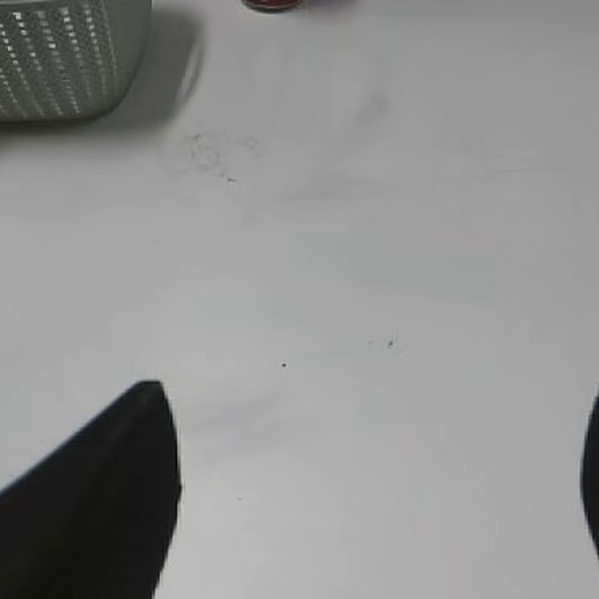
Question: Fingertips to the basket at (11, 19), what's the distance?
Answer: 375 mm

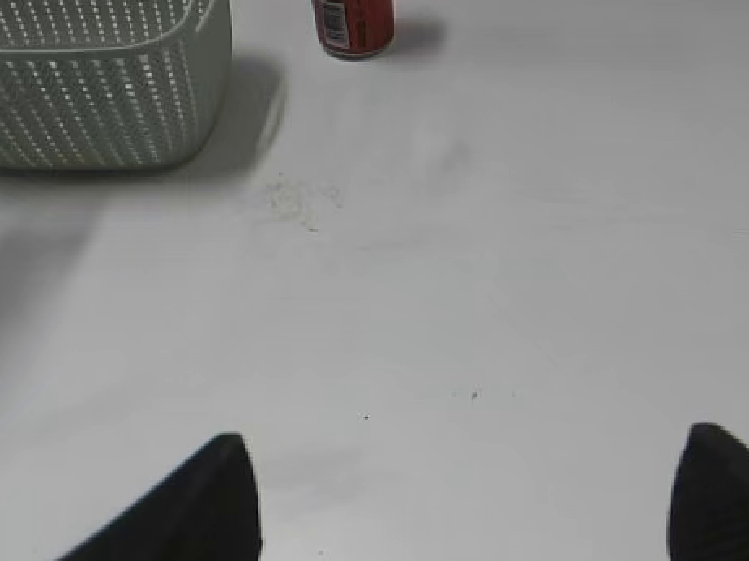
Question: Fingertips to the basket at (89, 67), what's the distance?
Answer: 376 mm

